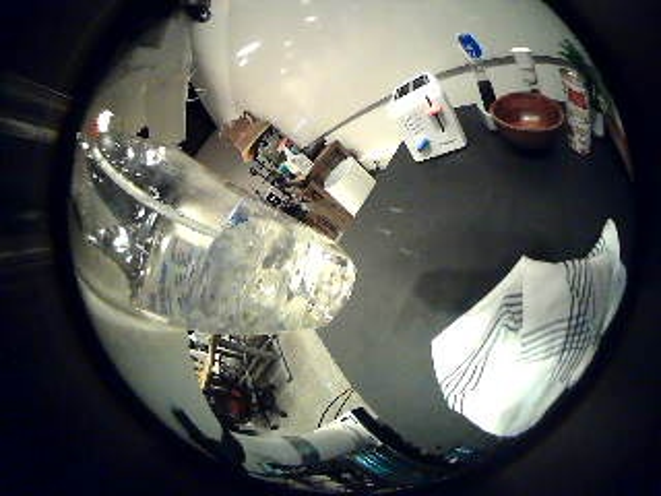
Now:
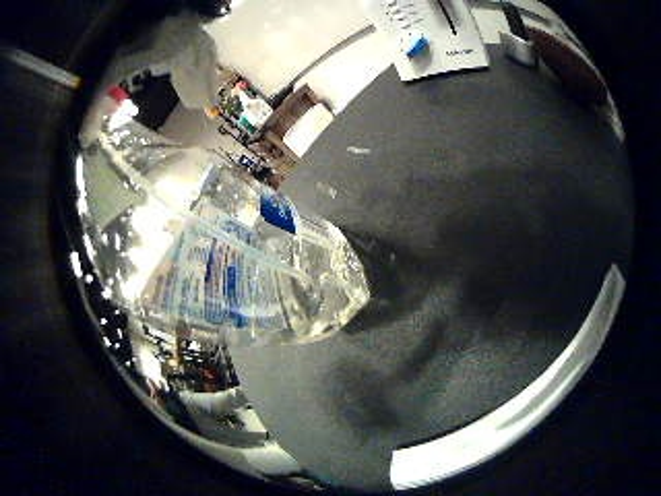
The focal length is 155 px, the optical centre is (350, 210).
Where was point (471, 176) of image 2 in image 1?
[444, 224]
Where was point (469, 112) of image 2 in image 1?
[449, 189]
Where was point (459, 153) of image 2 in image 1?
[440, 214]
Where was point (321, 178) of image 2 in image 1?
[377, 226]
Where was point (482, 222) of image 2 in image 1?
[446, 241]
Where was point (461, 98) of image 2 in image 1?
[446, 178]
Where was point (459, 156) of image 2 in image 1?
[440, 215]
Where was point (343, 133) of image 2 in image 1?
[385, 198]
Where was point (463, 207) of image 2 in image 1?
[440, 237]
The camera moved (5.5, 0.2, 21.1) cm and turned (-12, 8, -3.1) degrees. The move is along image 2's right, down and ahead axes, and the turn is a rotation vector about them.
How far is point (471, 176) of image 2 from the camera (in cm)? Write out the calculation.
Match in image 1: (444, 224)
Lens distortion: too large to triangulate
Depth by eye: about 9.9 cm
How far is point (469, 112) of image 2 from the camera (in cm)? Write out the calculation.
Match in image 1: (449, 189)
Lens distortion: too large to triangulate
Depth by eye: about 12.4 cm
